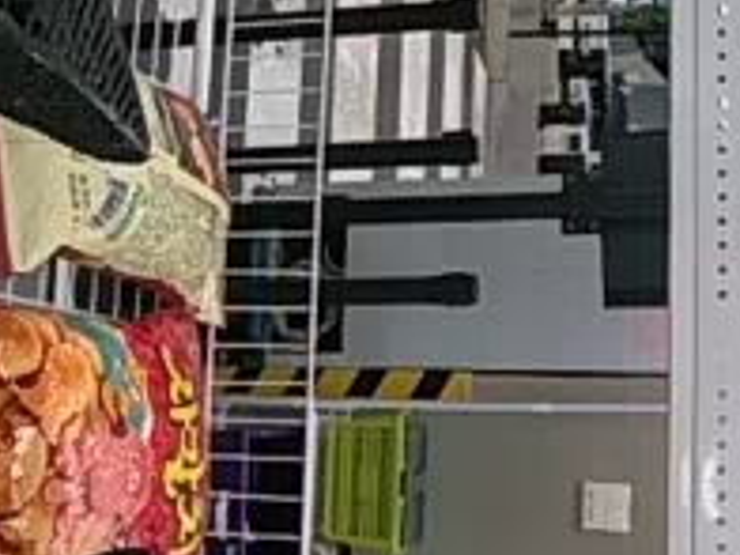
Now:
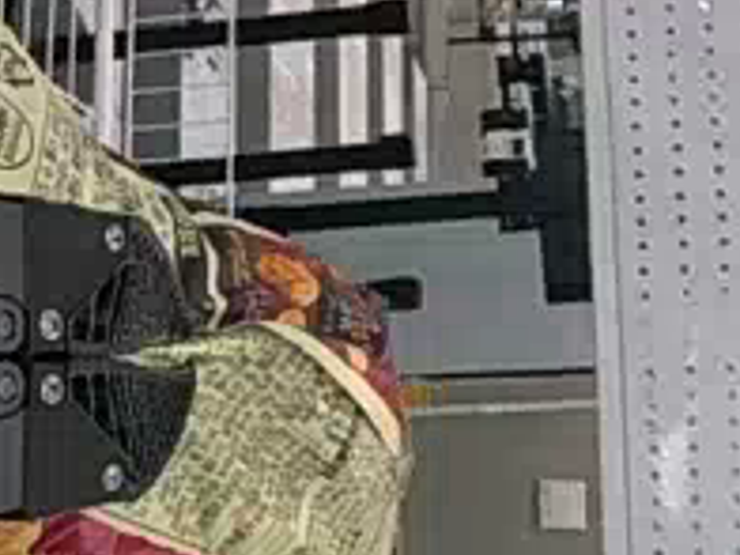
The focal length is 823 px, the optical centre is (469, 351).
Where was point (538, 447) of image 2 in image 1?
[585, 449]
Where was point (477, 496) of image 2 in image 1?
[521, 494]
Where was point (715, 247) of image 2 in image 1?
out of view
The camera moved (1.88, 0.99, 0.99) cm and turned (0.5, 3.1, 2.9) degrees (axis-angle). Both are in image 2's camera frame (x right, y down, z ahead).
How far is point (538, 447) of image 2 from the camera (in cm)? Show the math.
Same point in image 1: (585, 449)
Lens distortion: small
Without the rotation = (585, 449) rotated by (-0.5, -3.1, -2.9) degrees = (545, 451)
Disparity in x = 545 - 538 = 7 px, too small to triangulate
Depth ≈ 217.6 cm
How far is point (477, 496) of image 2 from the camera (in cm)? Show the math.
Same point in image 1: (521, 494)
Lens distortion: small
Without the rotation = (521, 494) rotated by (-0.5, -3.1, -2.9) degrees = (484, 499)
Disparity in x = 484 - 477 = 7 px, too small to triangulate
Depth ≈ 219.2 cm
